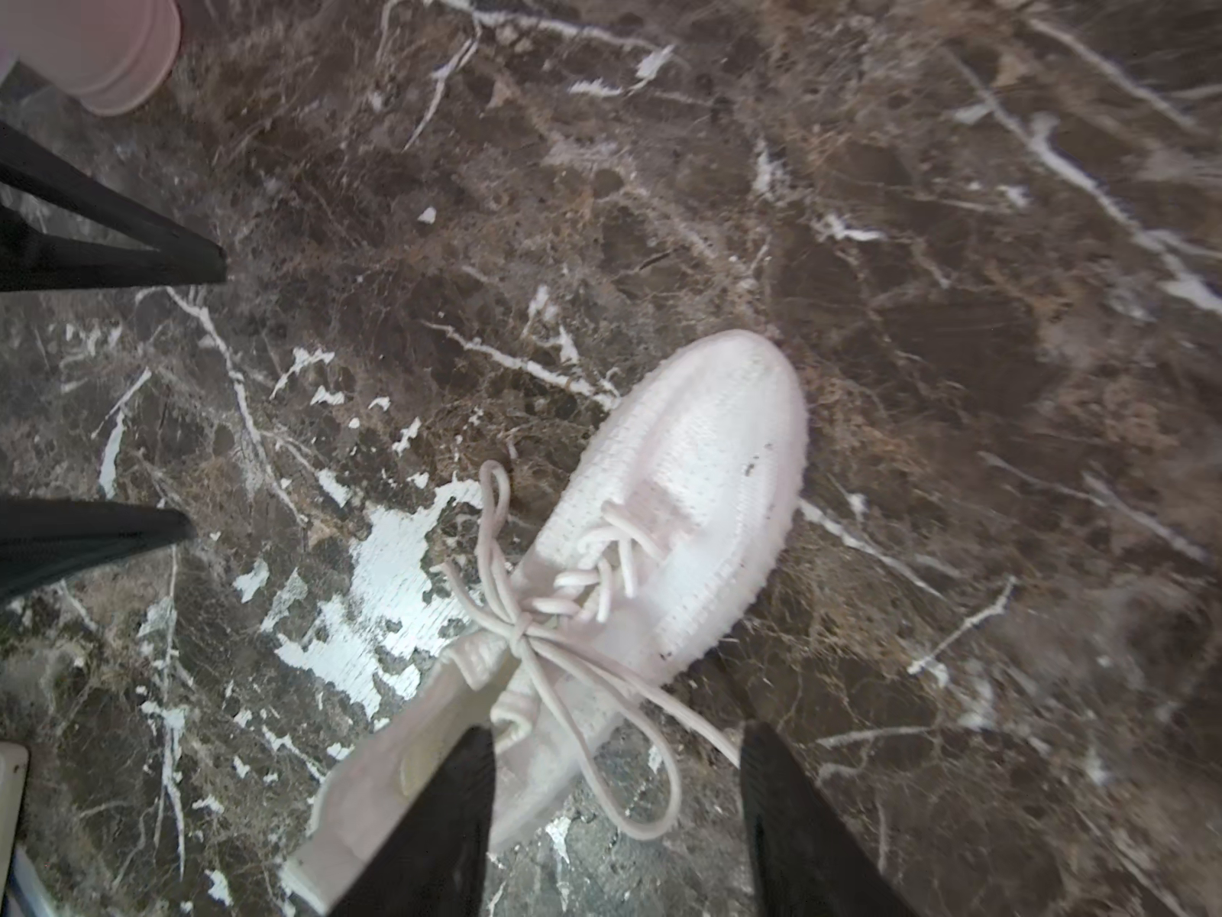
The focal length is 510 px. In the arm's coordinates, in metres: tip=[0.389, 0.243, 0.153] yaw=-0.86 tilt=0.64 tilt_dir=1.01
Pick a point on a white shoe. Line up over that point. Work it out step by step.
White shoe: at (646, 565)
Where the gripper would land: (673, 638)
Offset right in the picture ~ -0.009 m
Offset up in the picture ~ 0.028 m
Picture right, in the arm's axes = (cos(yaw), sin(yaw)) = (cos(-0.86), sin(-0.86)) = (0.652, -0.758)
Picture up, in the arm's axes = (-sin(yaw), cos(yaw)) = (0.758, 0.652)
Move = offset right * picture right + offset up * picture up = -0.009 * (0.652, -0.758) + 0.028 * (0.758, 0.652) = (0.015, 0.025) m
Goal = tip + move = (0.389, 0.243) + (0.015, 0.025) = (0.404, 0.268) m
Distance to move = sqrt(0.015**2 + 0.025**2) = 0.029 m
Lined up already (within 0.02 m)? 0.029 >= 0.02, so no
